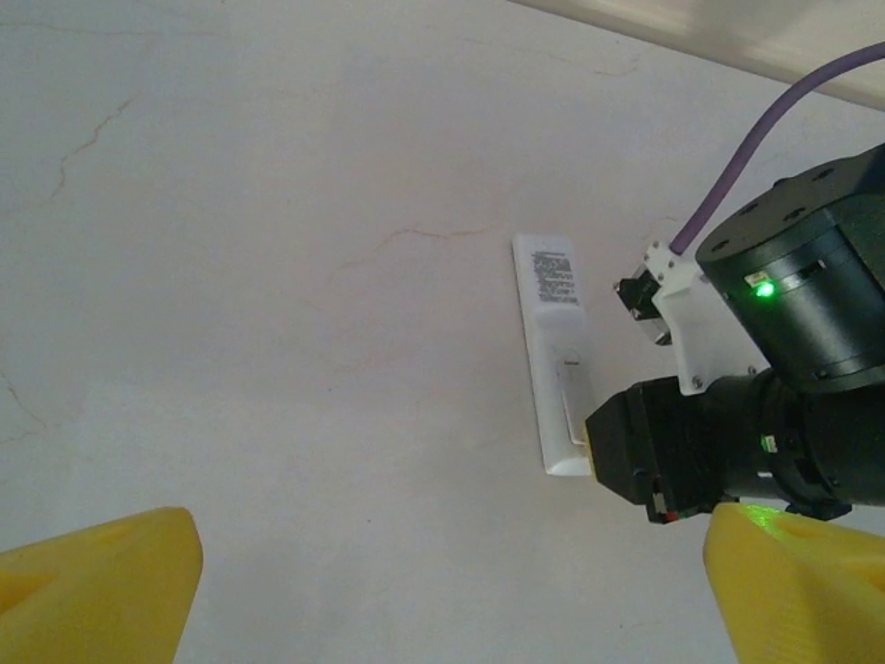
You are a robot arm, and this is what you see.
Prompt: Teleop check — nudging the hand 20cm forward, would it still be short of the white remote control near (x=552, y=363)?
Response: Yep.

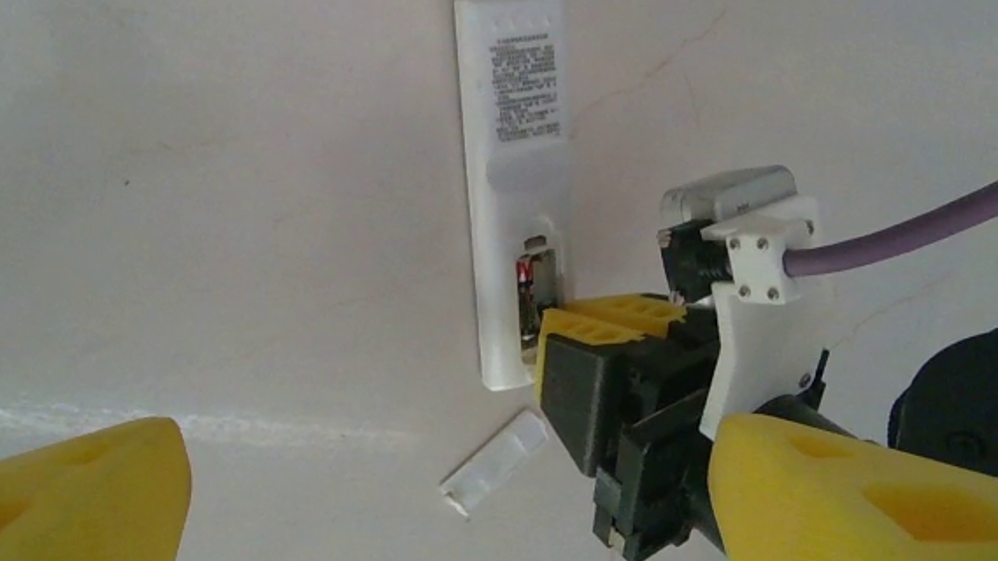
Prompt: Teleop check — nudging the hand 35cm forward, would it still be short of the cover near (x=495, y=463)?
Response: Nope.

